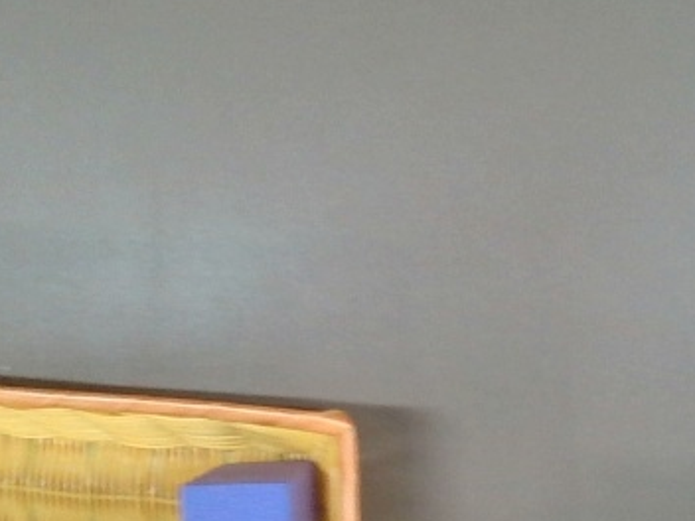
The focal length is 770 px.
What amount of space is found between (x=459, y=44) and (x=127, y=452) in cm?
32.1

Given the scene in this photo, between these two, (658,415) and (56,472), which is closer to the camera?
(658,415)

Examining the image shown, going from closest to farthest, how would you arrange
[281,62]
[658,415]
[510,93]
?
[658,415]
[510,93]
[281,62]

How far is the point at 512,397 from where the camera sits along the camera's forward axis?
43.7 centimetres

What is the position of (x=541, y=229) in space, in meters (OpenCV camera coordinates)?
(0.113, -0.018, 0.441)

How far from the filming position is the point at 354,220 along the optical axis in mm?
467

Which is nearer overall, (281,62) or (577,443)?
(577,443)

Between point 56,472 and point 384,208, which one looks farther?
point 56,472

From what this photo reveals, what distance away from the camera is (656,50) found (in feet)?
1.42

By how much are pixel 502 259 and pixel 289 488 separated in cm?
17.8

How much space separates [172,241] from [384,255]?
0.438 ft

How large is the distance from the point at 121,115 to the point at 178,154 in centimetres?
4.5

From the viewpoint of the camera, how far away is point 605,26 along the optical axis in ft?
1.45

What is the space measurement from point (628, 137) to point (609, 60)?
4.6 centimetres

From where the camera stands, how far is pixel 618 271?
0.43 meters

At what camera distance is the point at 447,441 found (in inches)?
17.46

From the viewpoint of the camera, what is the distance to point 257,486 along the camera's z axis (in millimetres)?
397

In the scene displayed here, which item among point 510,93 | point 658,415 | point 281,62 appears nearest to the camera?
point 658,415

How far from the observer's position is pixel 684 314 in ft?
1.37

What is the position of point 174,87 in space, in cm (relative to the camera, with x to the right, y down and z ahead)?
(-10.4, -10.5, 49.9)

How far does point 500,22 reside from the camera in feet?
1.49

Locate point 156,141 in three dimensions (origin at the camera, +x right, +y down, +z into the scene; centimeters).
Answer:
(-11.6, -7.2, 50.0)

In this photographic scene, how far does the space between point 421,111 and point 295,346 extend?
15.9 centimetres
